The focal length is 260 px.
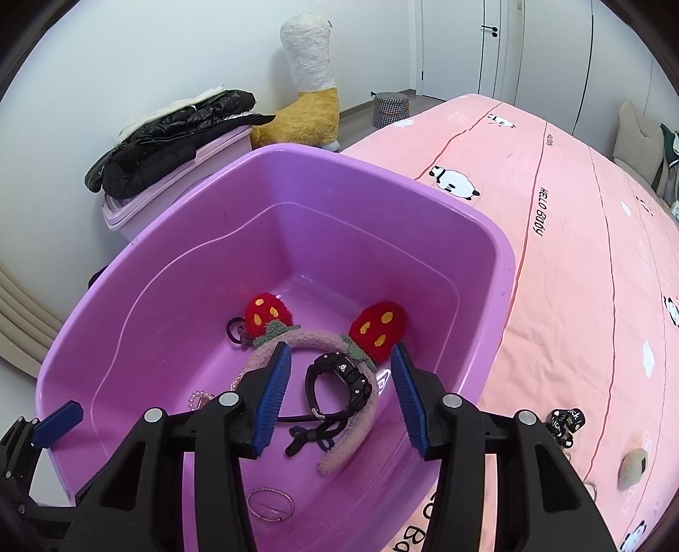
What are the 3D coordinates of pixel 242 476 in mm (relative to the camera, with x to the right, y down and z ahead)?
(-110, 223, 214)

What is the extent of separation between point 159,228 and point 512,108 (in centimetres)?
141.7

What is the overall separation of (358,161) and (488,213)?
340mm

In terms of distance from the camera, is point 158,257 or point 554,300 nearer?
point 158,257

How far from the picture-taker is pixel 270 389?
8.4cm

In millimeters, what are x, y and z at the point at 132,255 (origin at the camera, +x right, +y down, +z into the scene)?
(-170, -19, 165)

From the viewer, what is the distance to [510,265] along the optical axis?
0.468ft

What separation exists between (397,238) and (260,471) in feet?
0.932

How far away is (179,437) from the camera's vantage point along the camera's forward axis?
0.058 m

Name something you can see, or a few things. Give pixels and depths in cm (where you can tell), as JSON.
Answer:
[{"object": "pink bed sheet", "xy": [573, 263]}, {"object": "fuzzy strawberry headband", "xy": [297, 341], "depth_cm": 28.2}, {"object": "black watch", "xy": [343, 378], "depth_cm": 24.0}]

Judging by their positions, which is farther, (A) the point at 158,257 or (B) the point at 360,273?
(B) the point at 360,273

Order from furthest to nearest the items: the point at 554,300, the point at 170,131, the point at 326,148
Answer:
the point at 326,148, the point at 170,131, the point at 554,300

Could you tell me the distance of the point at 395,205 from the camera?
0.676 ft

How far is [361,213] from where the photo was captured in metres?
0.235

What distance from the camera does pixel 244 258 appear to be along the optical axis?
11.04 inches

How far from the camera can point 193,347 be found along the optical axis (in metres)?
0.261

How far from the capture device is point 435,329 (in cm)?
23.9

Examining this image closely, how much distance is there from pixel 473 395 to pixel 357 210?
183 millimetres
